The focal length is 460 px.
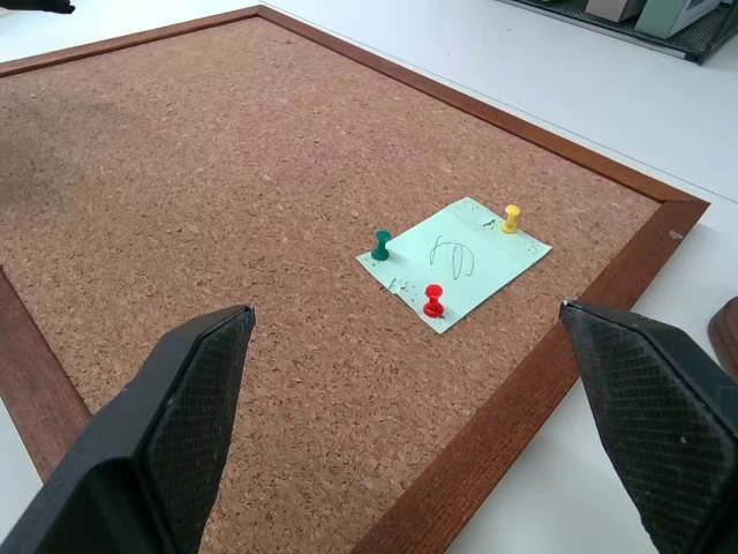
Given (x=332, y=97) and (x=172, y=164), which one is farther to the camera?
(x=332, y=97)

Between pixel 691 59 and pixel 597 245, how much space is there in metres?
0.331

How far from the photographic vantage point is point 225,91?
29.9 centimetres

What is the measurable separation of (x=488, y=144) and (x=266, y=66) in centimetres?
17.4

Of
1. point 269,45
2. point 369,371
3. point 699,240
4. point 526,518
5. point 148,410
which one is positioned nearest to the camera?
point 148,410

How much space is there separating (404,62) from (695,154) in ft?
0.750

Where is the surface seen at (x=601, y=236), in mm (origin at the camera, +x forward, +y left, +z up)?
(218, -114, 20)

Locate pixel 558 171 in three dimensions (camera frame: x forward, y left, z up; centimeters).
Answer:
(25.4, -10.9, 6.0)

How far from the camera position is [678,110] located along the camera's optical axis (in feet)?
1.134

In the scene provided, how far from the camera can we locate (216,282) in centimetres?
18.5

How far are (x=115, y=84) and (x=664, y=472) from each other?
0.353m

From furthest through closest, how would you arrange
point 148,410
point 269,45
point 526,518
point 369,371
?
1. point 269,45
2. point 369,371
3. point 526,518
4. point 148,410

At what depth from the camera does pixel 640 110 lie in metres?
0.343

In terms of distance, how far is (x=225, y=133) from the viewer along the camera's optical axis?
0.263 metres

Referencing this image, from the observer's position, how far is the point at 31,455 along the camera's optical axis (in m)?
0.137

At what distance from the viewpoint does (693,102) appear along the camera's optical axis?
1.171ft

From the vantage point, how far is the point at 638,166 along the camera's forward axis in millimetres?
287

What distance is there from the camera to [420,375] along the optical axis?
0.160 metres

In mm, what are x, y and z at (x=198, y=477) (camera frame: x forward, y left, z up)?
(70, 26, -31)

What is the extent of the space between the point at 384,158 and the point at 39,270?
0.172 m

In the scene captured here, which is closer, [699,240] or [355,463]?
[355,463]

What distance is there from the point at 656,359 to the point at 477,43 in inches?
16.67
